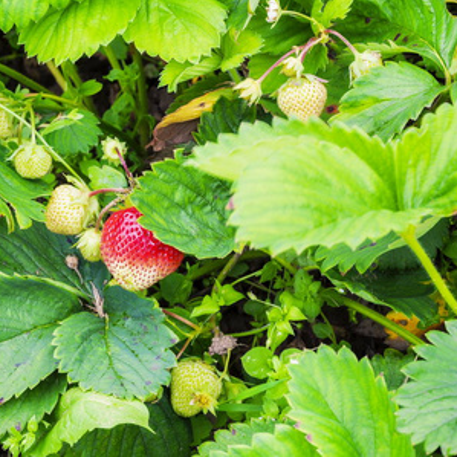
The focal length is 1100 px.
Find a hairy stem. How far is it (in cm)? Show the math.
Position in the image: (375, 317)
Edges: (329, 292), (424, 343)
Size in the image = √((424 - 329)² + (343 - 292)²) = 108 px
True size ≈ 4.2 cm
Depth = focal length · true size / size in the image = 1100 · 4.2 / 108 = 42.8 cm
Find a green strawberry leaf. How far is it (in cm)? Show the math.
Position in the image: (263, 133)
Edges: (194, 156), (381, 141)
Size in the image = √((381 - 194)² + (156 - 141)²) = 188 px
True size ≈ 5.3 cm
Depth = focal length · true size / size in the image = 1100 · 5.3 / 188 = 31.0 cm
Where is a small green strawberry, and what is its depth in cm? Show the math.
Position in the image: (194, 387)
Edges: (191, 416), (197, 359)
Size in the image = √((197 - 191)² + (416 - 359)²) = 57 px
True size ≈ 2.1 cm
Depth = focal length · true size / size in the image = 1100 · 2.1 / 57 = 40.5 cm
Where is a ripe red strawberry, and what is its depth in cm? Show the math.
Position in the image: (136, 252)
Edges: (107, 219), (161, 278)
Size in the image = √((161 - 107)² + (278 - 219)²) = 80 px
True size ≈ 2.9 cm
Depth = focal length · true size / size in the image = 1100 · 2.9 / 80 = 39.9 cm
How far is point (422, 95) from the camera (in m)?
0.381
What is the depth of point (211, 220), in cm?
39.4
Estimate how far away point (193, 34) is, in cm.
41.3
